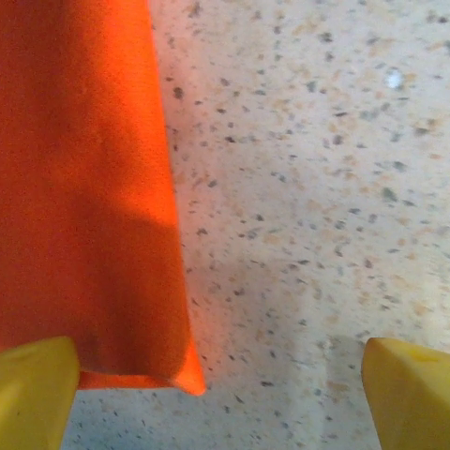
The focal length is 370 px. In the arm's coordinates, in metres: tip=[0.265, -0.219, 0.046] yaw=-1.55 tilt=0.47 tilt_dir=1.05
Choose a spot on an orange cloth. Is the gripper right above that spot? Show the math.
Orange cloth: pixel (47, 236)
Where the gripper would land: (258, 304)
Offset right in the image ≈ -0.075 m
Offset up in the image ≈ 0.021 m
Image right, in the arm's axes = (cos(yaw), sin(yaw)) = (cos(-1.55), sin(-1.55)) = (0.021, -1.000)
Image up, in the arm's axes = (-sin(yaw), cos(yaw)) = (1.000, 0.021)
Move = offset right × image right + offset up × image up = -0.075 × (0.021, -1.000) + 0.021 × (1.000, 0.021) = (0.019, 0.075) m
New position = tip + move = (0.265, -0.219) + (0.019, 0.075) = (0.284, -0.144) m
Length of the move = √(0.019² + 0.075²) = 0.077 m
Lined up (within 0.02 m)? 0.077 ≥ 0.02, so no
